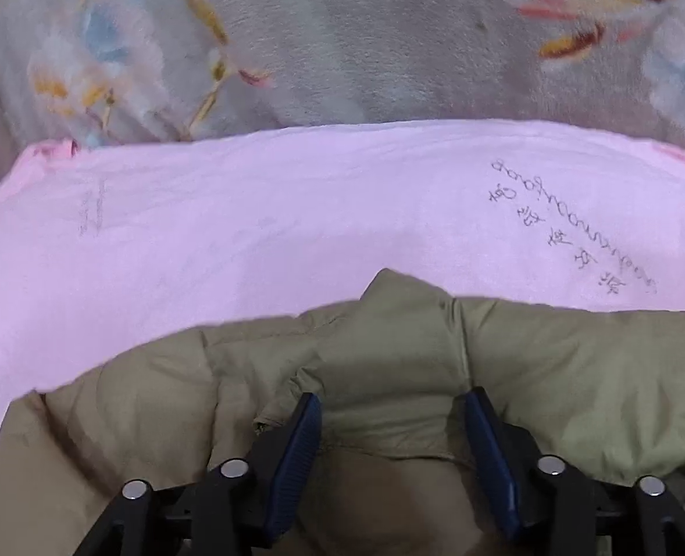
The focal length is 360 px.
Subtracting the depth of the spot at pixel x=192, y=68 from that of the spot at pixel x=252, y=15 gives -5.0 cm.
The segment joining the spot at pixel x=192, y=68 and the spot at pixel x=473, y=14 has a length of 24.4 cm.
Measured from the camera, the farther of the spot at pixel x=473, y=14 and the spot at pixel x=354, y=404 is the spot at pixel x=473, y=14.
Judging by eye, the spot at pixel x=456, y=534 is 7.5 cm from the camera.
